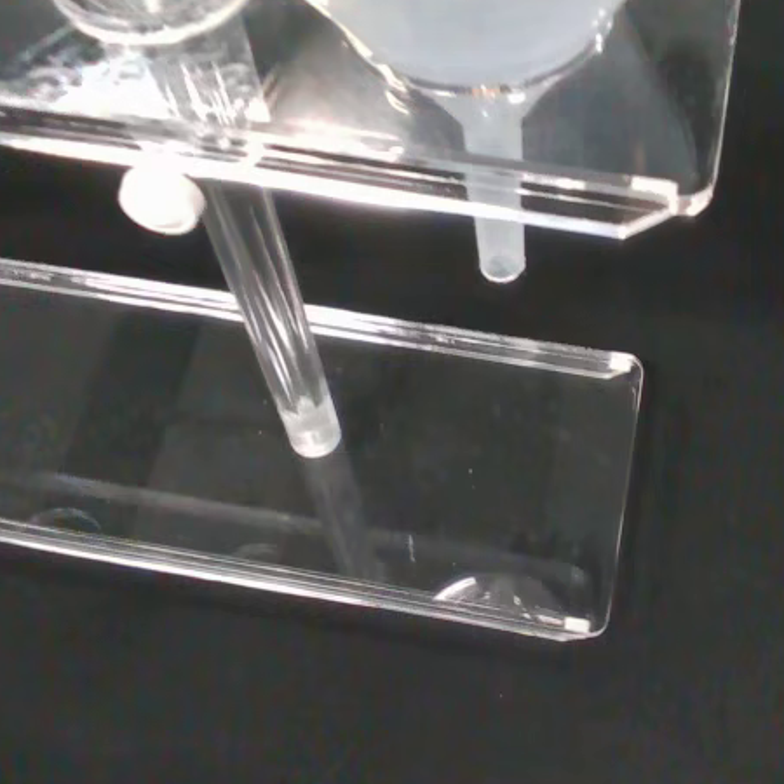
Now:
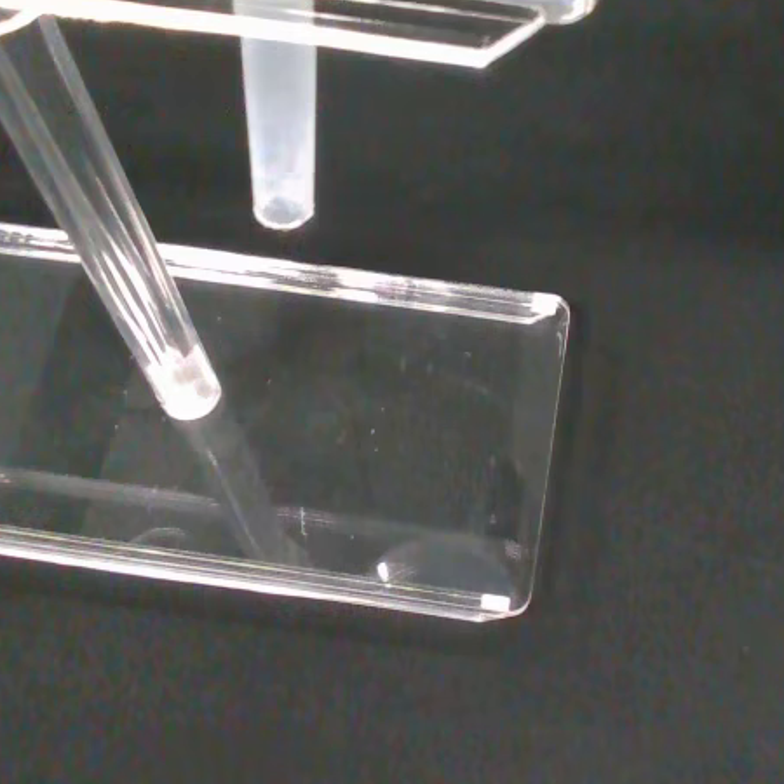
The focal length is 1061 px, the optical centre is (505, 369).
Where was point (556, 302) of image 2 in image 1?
[631, 360]
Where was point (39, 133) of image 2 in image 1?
[234, 237]
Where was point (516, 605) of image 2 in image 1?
[595, 627]
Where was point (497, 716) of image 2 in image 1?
[577, 723]
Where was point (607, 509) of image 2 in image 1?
[673, 545]
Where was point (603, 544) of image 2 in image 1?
[670, 576]
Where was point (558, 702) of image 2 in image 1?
[630, 713]
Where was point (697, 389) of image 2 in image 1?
[754, 440]
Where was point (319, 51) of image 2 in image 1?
[420, 126]
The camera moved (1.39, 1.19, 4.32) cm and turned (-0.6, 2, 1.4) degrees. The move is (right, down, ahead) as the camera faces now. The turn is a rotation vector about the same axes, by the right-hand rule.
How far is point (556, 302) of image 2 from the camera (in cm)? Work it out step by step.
In image 1: (631, 360)
Lens distortion: small
Corrected for the turn = (631, 360) rotated by (0.6, -2, -1.4) degrees = (593, 346)
Disparity in y = 346 - 302 = 44 px
Pixels from centre = 346 - 369 = -23 px
Depth = (focal length × move down - pixels from centre × move ahead) / disparity = (1061 × 1.19 - (-23) × 4.32) / 44 = (1262.59 - (-99.36)) / 44 = 1361.95 / 44 = 31.0 cm
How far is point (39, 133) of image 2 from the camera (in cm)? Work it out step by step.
In image 1: (234, 237)
Lens distortion: small
Corrected for the turn = (234, 237) rotated by (0.6, -2, -1.4) degrees = (190, 232)
Disparity in x = 190 - 39 = 151 px
Pixels from centre = 190 - 505 = -315 px
Depth = (focal length × move right - pixels from centre × move ahead) / disparity = (1061 × 1.39 - (-315) × 4.32) / 151 = (1474.79 - (-1360.8)) / 151 = 2835.59 / 151 = 18.8 cm
